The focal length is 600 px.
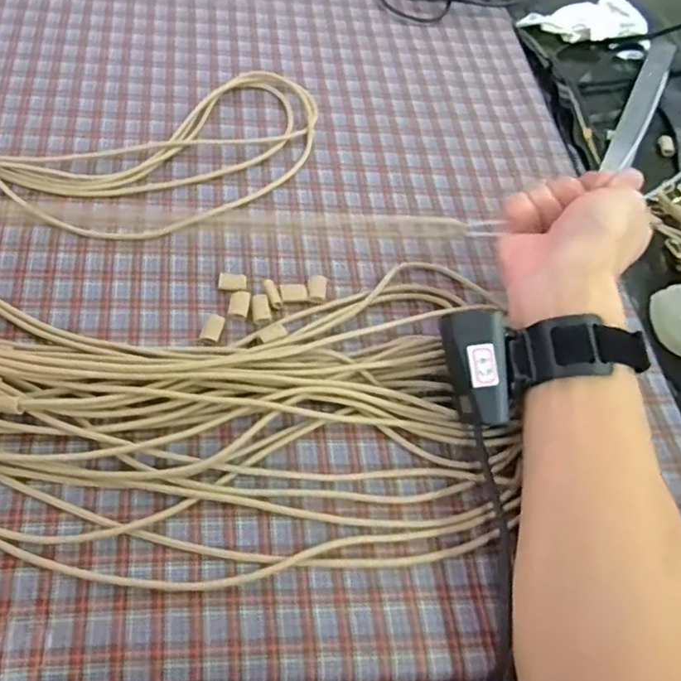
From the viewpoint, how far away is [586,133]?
2.146ft

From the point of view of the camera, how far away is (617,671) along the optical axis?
1.027 ft

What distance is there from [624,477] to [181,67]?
47.7 cm

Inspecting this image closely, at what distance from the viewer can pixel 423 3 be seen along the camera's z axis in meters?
0.665

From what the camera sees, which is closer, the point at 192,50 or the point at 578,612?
the point at 578,612

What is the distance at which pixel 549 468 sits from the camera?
365 millimetres

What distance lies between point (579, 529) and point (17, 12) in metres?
0.623

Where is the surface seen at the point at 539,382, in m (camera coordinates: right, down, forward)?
(0.112, 0.023, 0.380)

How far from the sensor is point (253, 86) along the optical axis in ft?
1.777

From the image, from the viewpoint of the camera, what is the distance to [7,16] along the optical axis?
1.684ft

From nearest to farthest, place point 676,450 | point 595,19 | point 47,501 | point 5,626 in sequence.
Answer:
point 5,626 < point 47,501 < point 676,450 < point 595,19

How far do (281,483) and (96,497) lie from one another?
4.38 inches

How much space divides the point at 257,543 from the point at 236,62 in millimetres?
439

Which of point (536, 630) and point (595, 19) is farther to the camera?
point (595, 19)

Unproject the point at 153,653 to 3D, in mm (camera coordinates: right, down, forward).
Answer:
(-99, 163, 312)

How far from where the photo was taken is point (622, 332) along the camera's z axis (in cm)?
37.5

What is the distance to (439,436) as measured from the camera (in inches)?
15.93

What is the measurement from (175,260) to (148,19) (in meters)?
0.296

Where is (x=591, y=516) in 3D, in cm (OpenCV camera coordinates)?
(12.5, 9.0, 34.3)

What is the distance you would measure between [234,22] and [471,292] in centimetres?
36.6

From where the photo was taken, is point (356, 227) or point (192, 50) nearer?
point (356, 227)

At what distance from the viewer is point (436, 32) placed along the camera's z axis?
64.8 cm

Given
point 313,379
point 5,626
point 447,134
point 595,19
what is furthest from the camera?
point 595,19
